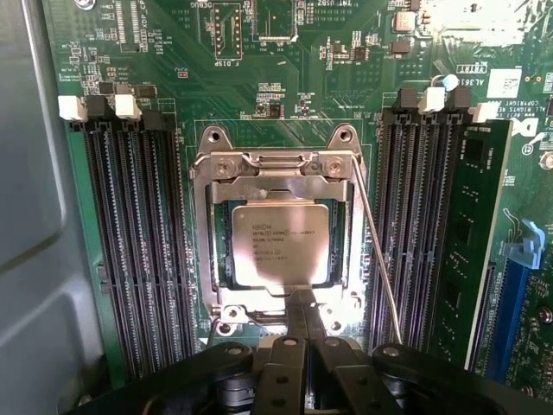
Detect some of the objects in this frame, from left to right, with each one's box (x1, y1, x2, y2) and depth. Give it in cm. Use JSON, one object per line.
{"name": "green motherboard", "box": [43, 0, 553, 401], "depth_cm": 13.0}
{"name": "black RAM slot", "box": [85, 123, 143, 379], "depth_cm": 13.9}
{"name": "black RAM slot", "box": [104, 131, 149, 378], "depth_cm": 15.4}
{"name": "black RAM slot", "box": [116, 131, 166, 374], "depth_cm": 15.2}
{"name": "black RAM slot", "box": [128, 131, 168, 370], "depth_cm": 15.6}
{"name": "black RAM slot", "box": [137, 131, 170, 344], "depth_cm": 14.3}
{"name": "black RAM slot", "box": [143, 132, 182, 363], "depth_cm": 16.3}
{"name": "black RAM slot", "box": [155, 133, 184, 362], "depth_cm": 14.4}
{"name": "black RAM slot", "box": [167, 134, 196, 358], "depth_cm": 17.0}
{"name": "metal CPU socket bracket", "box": [189, 124, 366, 334], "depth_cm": 14.3}
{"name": "blue expansion slot", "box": [486, 219, 545, 383], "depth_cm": 15.4}

